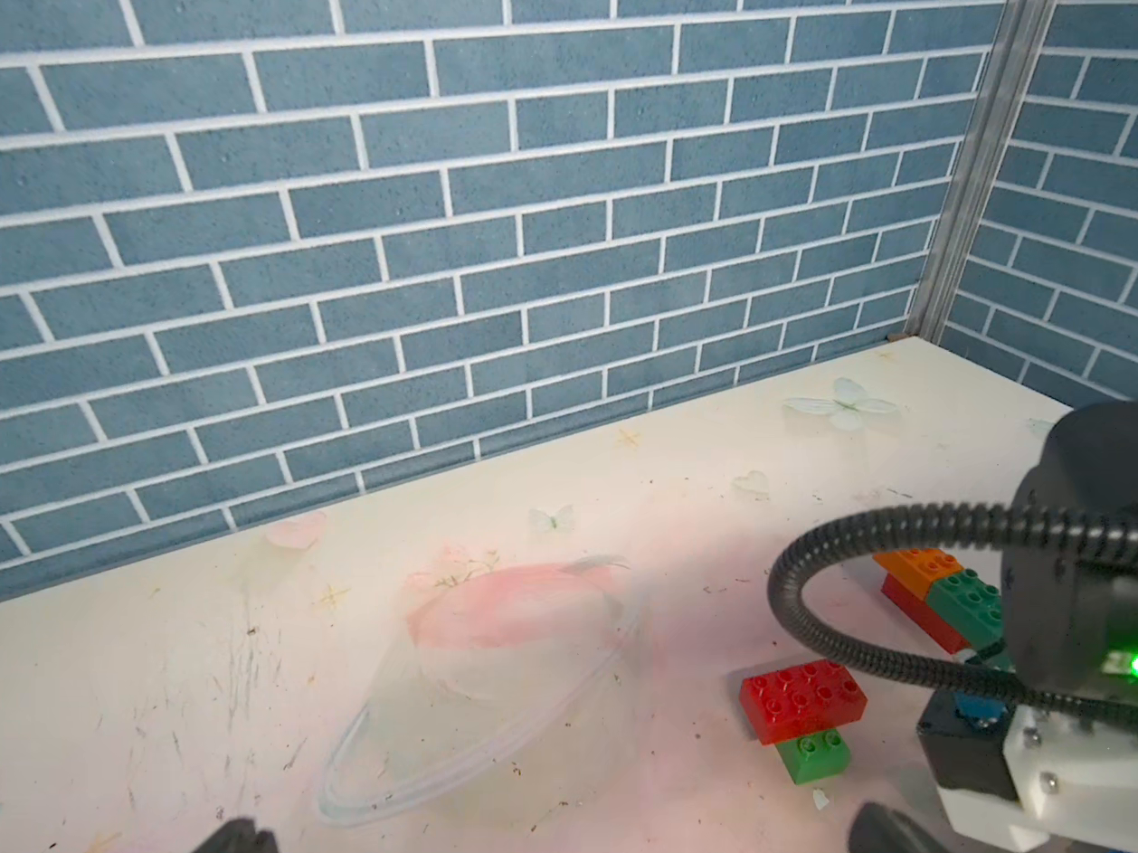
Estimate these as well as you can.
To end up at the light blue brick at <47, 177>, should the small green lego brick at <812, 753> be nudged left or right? left
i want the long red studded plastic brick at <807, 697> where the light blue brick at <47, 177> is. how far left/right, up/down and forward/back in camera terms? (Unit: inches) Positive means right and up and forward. [-18.7, 11.9, 1.6]
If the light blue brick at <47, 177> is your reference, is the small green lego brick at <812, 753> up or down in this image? down
